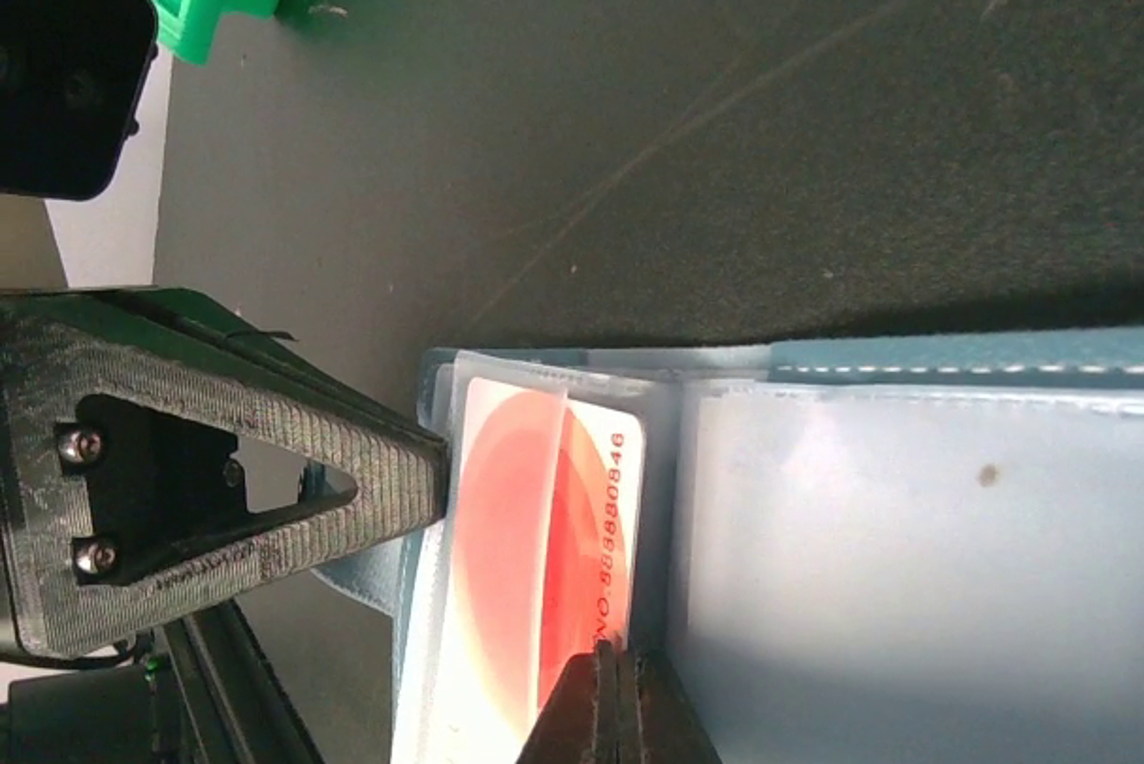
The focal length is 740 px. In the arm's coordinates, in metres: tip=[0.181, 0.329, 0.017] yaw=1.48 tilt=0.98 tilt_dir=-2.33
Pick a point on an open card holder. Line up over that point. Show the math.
Open card holder: at (945, 548)
Going straight down, the gripper lands at: (685, 678)
Offset right in the picture ≈ 0.038 m
Offset up in the picture ≈ 0.020 m
Picture right, in the arm's axes = (cos(yaw), sin(yaw)) = (cos(1.48), sin(1.48)) = (0.091, 0.996)
Picture up, in the arm's axes = (-sin(yaw), cos(yaw)) = (-0.996, 0.091)
Move = offset right × picture right + offset up × picture up = 0.038 × (0.091, 0.996) + 0.020 × (-0.996, 0.091) = (-0.016, 0.040) m
Target = tip + move = (0.181, 0.329) + (-0.016, 0.040) = (0.165, 0.369) m
Distance to move = √((-0.016)² + 0.040²) = 0.043 m
Already lined up (within 0.02 m)? 0.043 ≥ 0.02, so no
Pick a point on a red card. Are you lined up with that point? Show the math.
Red card: at (519, 548)
Going straight down, the gripper lands at: (685, 678)
Offset right in the picture ≈ -0.022 m
Offset up in the picture ≈ 0.017 m
Picture right, in the arm's axes = (cos(yaw), sin(yaw)) = (cos(1.48), sin(1.48)) = (0.091, 0.996)
Picture up, in the arm's axes = (-sin(yaw), cos(yaw)) = (-0.996, 0.091)
Move = offset right × picture right + offset up × picture up = -0.022 × (0.091, 0.996) + 0.017 × (-0.996, 0.091) = (-0.019, -0.020) m
Target = tip + move = (0.181, 0.329) + (-0.019, -0.020) = (0.162, 0.309) m
Distance to move = √((-0.019)² + (-0.020)²) = 0.028 m
Lined up (within 0.02 m)? 0.028 ≥ 0.02, so no
